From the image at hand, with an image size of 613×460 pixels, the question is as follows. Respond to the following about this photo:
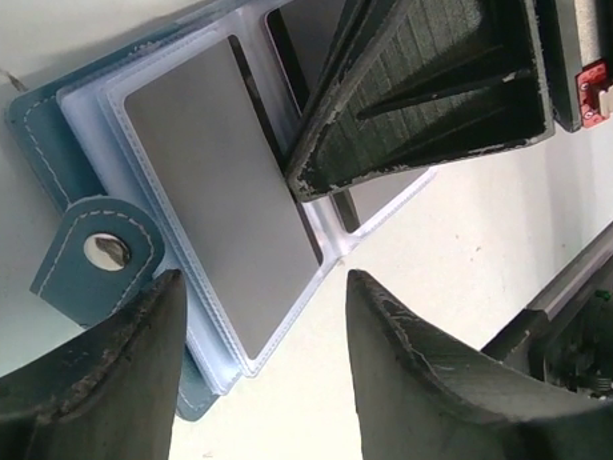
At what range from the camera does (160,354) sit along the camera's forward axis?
113 millimetres

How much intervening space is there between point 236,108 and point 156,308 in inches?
3.06

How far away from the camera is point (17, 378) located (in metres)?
0.079

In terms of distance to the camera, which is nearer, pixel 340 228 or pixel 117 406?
pixel 117 406

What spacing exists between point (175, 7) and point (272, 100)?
0.134ft

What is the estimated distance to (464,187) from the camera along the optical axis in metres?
0.304

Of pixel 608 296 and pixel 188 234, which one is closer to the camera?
pixel 188 234

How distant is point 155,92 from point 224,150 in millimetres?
28

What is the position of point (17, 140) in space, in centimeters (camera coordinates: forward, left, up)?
(13.3, 7.0, 2.2)

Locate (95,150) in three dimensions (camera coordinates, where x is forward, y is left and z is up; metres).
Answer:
(0.137, 0.052, 0.020)

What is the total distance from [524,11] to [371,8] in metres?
0.039

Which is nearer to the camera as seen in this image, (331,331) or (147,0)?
(147,0)

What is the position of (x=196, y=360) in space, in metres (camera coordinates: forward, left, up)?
(0.166, 0.032, -0.038)

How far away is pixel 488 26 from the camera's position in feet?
0.519

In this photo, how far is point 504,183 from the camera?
33.9 cm

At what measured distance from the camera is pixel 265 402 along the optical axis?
0.656ft

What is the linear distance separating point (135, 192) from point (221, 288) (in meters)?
0.041

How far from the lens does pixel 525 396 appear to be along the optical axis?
0.071 meters

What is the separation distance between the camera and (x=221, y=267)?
16.8cm

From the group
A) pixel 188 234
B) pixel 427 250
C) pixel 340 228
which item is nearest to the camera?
pixel 188 234

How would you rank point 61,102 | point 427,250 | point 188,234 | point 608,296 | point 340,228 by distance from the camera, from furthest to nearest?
point 608,296
point 427,250
point 340,228
point 188,234
point 61,102

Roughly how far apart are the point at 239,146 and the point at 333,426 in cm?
12.1

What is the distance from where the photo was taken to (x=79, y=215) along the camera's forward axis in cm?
12.0
